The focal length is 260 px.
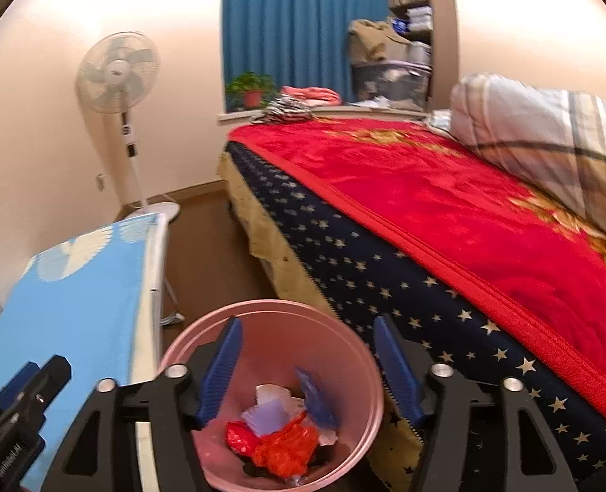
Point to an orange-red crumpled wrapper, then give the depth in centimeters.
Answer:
(285, 449), 27.3 centimeters

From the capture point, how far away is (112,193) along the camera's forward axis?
1.235 m

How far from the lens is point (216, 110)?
4.571 ft

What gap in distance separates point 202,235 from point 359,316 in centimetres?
108.8

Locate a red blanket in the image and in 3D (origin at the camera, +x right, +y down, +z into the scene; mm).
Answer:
(435, 199), at (155, -56, 274)

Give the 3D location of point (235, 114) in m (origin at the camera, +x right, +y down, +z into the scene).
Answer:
(-0.423, -0.833, 1.453)

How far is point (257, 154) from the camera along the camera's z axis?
59.0 centimetres

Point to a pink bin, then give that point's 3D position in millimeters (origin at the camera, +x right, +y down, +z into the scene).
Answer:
[290, 339], at (-17, 132, 353)

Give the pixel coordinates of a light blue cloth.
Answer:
(75, 300)

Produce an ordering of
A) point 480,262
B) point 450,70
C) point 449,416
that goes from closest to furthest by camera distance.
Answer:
point 449,416 < point 480,262 < point 450,70

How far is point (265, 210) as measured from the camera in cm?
53.1

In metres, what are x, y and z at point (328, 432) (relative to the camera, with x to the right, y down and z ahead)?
(0.036, 0.265, 0.301)

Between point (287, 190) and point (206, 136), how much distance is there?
133.0cm

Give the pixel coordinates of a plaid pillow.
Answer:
(562, 148)

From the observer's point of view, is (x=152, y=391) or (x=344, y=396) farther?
(x=344, y=396)

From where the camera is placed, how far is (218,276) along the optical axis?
0.948 metres

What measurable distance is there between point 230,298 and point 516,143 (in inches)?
36.85

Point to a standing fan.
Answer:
(117, 72)

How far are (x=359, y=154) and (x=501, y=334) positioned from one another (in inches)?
15.22

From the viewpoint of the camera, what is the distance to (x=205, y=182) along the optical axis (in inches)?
62.39

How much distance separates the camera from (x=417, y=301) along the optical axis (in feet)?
0.630

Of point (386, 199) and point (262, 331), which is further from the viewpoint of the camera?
point (262, 331)

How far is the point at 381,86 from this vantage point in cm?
190.7
